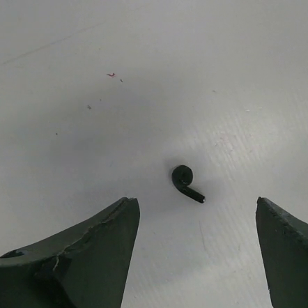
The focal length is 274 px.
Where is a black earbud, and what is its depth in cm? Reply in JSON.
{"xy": [185, 182], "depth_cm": 19.9}
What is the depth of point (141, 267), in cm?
20.7
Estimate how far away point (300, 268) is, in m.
0.082
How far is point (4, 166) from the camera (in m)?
0.189
